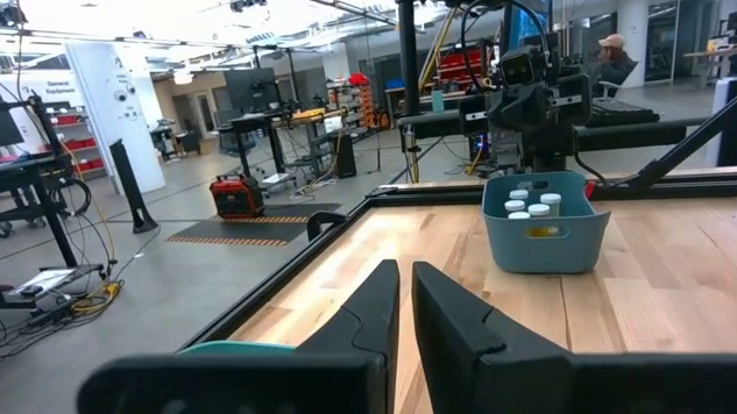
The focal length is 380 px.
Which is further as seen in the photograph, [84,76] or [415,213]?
[84,76]

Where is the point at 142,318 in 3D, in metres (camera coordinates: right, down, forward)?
(-1.372, 0.676, 2.275)

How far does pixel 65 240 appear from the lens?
2.78 meters

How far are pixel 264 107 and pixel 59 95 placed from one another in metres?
2.63

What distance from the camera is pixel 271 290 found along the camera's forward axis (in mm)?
527

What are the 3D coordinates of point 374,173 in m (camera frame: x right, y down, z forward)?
(0.075, -0.419, 4.796)

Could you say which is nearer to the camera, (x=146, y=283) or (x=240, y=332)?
(x=240, y=332)

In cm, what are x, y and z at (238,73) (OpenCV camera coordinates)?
(-149.6, -152.9, 433.7)

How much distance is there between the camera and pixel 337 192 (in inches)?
168.11

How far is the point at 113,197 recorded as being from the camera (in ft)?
16.73

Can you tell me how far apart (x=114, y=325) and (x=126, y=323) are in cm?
7.5

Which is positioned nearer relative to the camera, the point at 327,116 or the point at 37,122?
the point at 37,122

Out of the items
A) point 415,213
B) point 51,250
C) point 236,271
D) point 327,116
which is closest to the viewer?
point 415,213

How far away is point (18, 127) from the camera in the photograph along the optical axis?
2.50 m

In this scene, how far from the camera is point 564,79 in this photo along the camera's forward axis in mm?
504

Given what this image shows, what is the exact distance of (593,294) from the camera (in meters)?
0.41

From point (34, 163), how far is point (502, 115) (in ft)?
9.90

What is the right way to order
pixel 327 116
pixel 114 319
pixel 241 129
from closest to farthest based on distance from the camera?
pixel 114 319 → pixel 241 129 → pixel 327 116

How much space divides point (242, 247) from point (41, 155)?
147.9 centimetres

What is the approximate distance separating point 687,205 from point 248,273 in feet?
8.19

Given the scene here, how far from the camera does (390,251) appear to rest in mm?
600

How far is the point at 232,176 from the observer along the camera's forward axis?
405.8 cm

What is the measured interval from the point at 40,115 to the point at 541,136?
3.08m
